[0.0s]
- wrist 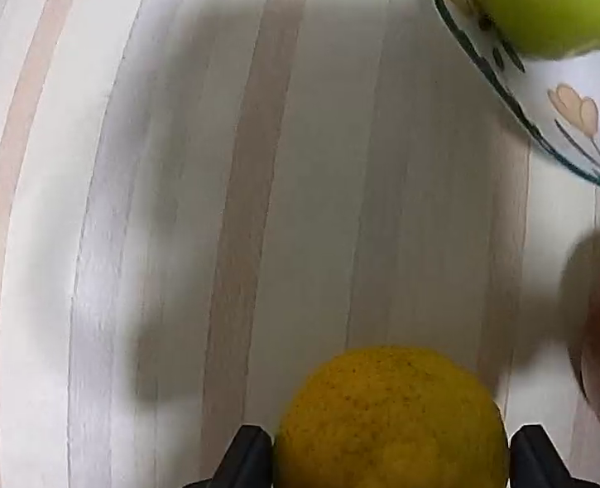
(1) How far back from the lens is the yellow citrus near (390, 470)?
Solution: 0.087 meters
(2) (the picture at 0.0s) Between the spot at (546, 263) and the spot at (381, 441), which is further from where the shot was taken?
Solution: the spot at (546, 263)
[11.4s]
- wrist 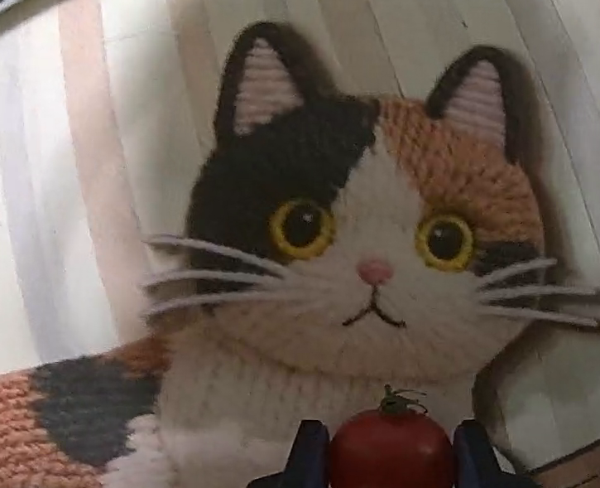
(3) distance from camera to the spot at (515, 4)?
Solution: 0.141 meters
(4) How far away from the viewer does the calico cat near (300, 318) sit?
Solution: 0.134 meters
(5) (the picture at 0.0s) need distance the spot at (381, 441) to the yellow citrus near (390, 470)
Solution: 0.006 meters
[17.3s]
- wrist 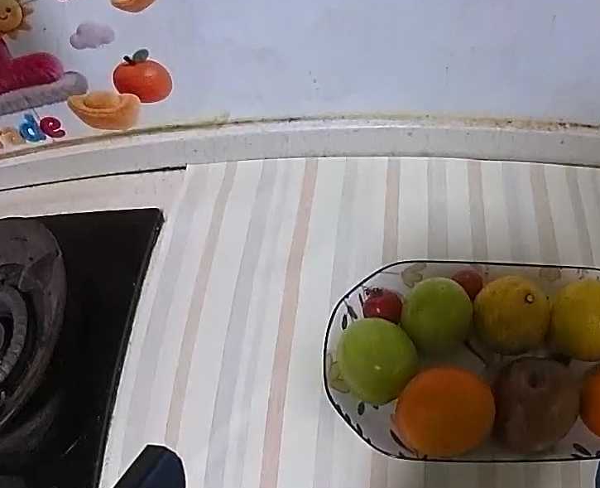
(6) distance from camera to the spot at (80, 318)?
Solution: 0.456 meters
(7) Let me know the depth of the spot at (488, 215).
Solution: 0.443 meters
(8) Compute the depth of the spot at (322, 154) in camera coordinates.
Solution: 0.512 meters
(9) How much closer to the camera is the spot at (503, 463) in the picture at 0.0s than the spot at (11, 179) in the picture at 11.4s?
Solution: 0.047 meters
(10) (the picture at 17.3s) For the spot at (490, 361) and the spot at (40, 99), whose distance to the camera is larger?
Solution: the spot at (40, 99)
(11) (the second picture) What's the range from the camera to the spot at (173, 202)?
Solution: 0.139 meters
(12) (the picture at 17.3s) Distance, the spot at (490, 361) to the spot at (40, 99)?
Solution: 0.517 meters
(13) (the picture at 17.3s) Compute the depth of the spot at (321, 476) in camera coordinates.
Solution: 0.341 meters
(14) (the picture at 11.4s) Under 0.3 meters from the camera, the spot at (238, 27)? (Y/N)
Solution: Y
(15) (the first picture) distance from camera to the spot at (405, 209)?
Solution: 0.151 meters
